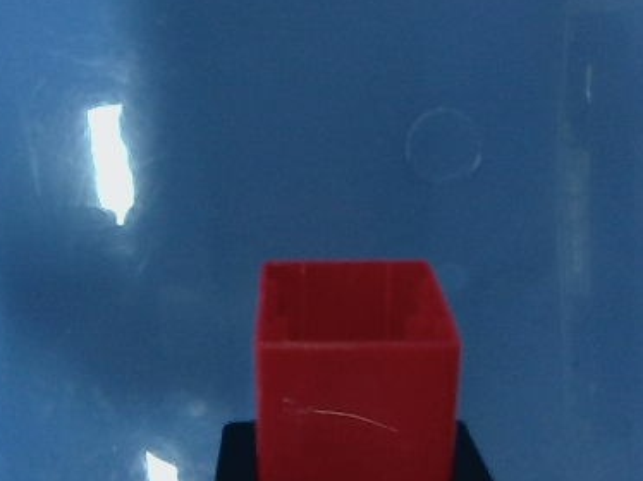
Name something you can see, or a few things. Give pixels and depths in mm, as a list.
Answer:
- tray floor (243, 30): 154 mm
- red block (353, 395): 129 mm

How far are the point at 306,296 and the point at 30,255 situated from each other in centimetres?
6.0

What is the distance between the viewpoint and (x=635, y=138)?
17.5 cm

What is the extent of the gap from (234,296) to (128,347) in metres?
0.025

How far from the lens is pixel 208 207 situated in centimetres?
16.5

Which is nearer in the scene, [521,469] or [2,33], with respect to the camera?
[2,33]

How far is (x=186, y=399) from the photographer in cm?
17.6

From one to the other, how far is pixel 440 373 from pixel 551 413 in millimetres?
71

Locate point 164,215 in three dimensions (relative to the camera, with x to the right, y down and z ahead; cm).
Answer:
(-3.3, -0.5, 16.4)

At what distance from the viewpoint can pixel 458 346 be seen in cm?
12.8

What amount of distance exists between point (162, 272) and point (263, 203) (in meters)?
0.026

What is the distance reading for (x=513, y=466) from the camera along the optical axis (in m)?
0.189

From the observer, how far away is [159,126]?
159 millimetres

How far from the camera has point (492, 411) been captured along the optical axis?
0.187 meters

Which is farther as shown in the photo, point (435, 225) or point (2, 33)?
point (435, 225)

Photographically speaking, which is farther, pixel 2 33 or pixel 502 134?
pixel 502 134

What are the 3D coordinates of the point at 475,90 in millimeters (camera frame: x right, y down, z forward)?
(32, -31, 164)

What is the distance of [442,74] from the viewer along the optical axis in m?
0.162
